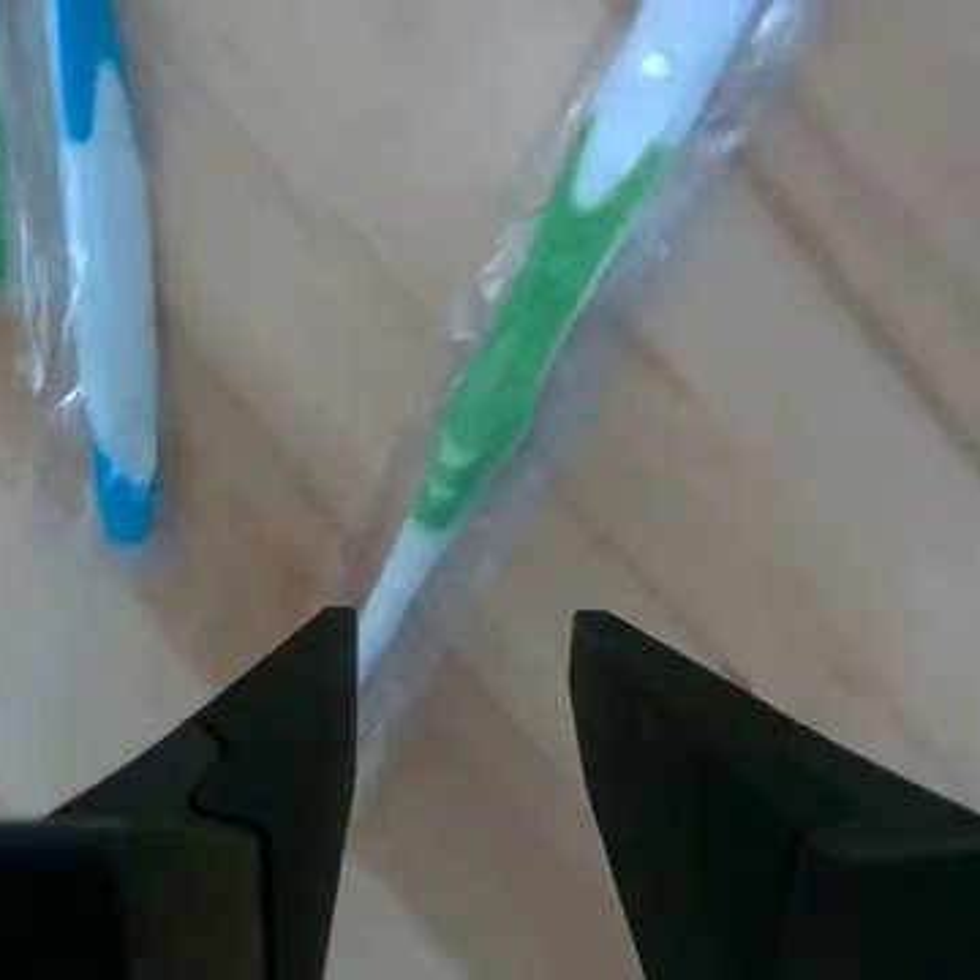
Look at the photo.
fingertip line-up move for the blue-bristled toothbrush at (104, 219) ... 5.1 cm to the left and 4.8 cm up.
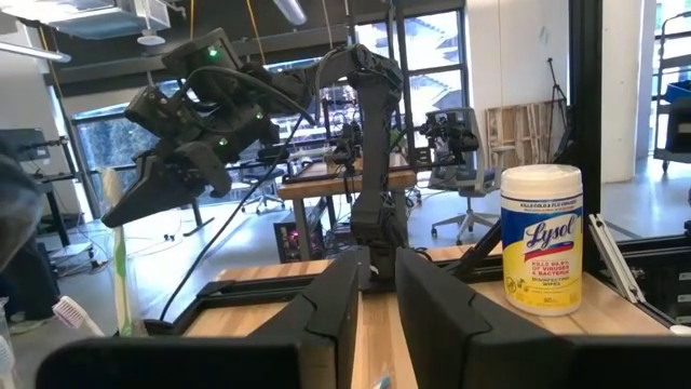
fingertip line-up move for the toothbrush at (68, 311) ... 28.8 cm to the left and 16.8 cm down.
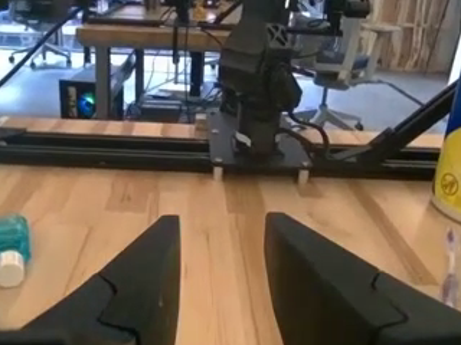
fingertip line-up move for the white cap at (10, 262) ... 15.1 cm to the left and 16.1 cm down.
